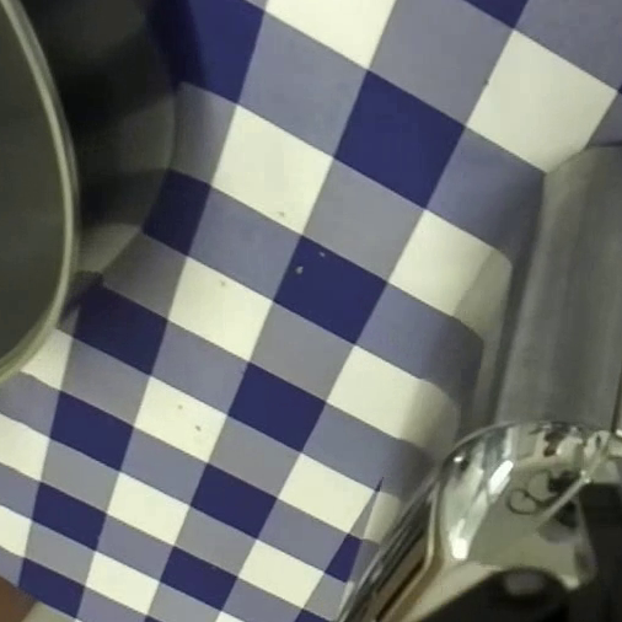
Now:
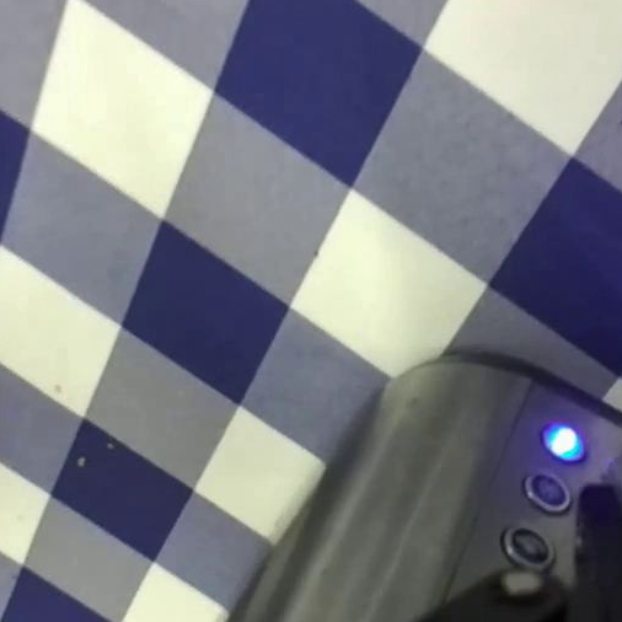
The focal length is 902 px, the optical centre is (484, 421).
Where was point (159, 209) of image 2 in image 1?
[364, 62]
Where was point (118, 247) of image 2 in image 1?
[332, 96]
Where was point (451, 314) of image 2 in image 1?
[590, 116]
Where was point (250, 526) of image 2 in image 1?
[433, 306]
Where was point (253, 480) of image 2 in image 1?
[435, 268]
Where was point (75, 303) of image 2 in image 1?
[297, 143]
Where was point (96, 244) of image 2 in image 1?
[314, 95]
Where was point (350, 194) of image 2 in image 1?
[513, 34]
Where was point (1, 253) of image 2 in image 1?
[239, 111]
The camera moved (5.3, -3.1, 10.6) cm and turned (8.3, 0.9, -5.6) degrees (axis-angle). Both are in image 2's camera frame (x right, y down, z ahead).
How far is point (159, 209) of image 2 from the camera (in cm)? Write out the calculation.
Same point in image 1: (364, 62)
Lens distortion: small
Without the rotation = (364, 62) rotated by (-8.3, -0.9, 5.6) degrees = (383, 195)
Shift in x = 383 - 159 = 224 px
Pixels from centre = 383 - 484 = -101 px
Depth = (focal length * move right - pixels from centre * move ahead) / shift = (902 * 5.3 - (-101) * 10.6) / 224 = (4780.6 - (-1070.6)) / 224 = 5851.2 / 224 = 26.1 cm
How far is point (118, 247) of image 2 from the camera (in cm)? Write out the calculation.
Same point in image 1: (332, 96)
Lens distortion: small
Without the rotation = (332, 96) rotated by (-8.3, -0.9, 5.6) degrees = (349, 223)
Shift in x = 349 - 118 = 231 px
Pixels from centre = 349 - 484 = -135 px
Depth = (focal length * move right - pixels from centre * move ahead) / shift = (902 * 5.3 - (-135) * 10.6) / 231 = (4780.6 - (-1431)) / 231 = 6211.6 / 231 = 26.9 cm
